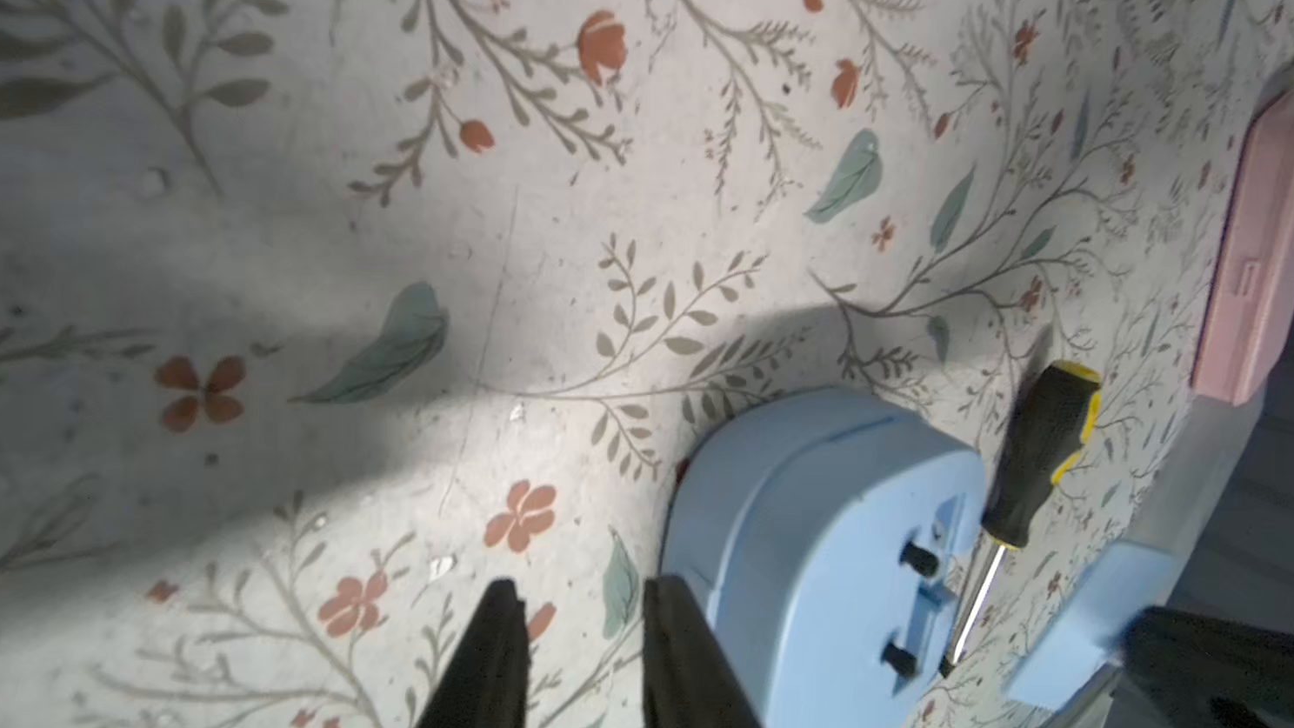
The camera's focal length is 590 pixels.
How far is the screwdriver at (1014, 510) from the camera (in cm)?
26.8
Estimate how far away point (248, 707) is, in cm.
10.4
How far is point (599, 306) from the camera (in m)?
0.126
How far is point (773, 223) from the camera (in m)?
0.149
